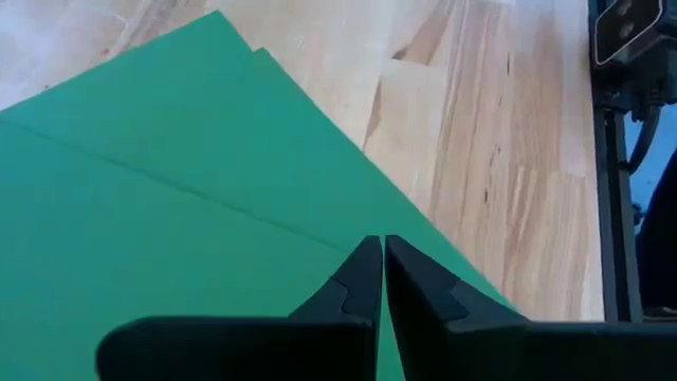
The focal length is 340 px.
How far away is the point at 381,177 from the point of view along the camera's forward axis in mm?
198

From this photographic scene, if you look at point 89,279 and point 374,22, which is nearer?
point 89,279

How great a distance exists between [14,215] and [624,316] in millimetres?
323

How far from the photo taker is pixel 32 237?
0.561 ft

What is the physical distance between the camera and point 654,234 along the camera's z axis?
0.200 metres

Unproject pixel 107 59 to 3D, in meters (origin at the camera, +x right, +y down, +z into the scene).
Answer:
(-0.149, -0.086, 0.216)

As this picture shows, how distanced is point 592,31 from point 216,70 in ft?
0.876

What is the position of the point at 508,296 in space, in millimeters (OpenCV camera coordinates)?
(88, 54, 179)

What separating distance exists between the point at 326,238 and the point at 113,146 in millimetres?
132

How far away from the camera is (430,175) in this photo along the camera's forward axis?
0.202m

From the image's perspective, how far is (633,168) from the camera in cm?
21.1

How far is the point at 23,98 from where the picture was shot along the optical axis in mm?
201

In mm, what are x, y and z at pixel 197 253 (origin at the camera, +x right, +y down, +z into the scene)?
(-74, 30, 174)

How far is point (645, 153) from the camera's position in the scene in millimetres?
205

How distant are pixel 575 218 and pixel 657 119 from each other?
7.3 cm

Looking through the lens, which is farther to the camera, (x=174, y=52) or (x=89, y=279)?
(x=174, y=52)

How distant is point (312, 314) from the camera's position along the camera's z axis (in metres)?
0.058

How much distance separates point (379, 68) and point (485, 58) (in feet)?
0.251

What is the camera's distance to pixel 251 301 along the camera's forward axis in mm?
168

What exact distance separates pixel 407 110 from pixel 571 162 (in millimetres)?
107

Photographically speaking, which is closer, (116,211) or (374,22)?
(116,211)
